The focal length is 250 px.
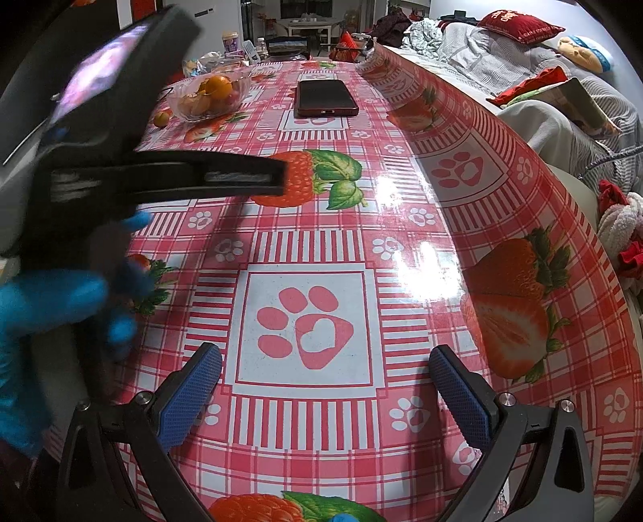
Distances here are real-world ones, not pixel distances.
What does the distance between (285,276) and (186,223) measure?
3.47 inches

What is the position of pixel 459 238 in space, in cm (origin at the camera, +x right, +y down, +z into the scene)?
(8.8, -2.3, 14.4)

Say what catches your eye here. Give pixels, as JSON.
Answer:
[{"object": "pale side table", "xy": [310, 26]}]

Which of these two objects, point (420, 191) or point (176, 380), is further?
point (420, 191)

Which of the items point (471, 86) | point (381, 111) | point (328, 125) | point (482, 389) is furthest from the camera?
point (471, 86)

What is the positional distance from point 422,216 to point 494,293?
7.1 cm

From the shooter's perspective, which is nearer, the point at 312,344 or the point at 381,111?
the point at 312,344

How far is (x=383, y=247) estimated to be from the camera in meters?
0.143

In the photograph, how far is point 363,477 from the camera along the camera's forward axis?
3.04 inches

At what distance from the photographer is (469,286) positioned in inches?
5.00

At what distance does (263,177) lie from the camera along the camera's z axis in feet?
0.320

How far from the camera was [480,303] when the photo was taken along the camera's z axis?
0.119 metres

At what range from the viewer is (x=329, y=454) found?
8.4 centimetres

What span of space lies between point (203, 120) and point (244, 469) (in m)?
0.367

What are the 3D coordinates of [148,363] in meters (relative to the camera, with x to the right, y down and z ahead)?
(-0.095, 0.048, 0.103)

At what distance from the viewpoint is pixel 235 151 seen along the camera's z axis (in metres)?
0.205

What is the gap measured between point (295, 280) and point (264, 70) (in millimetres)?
562

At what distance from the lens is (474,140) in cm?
15.7
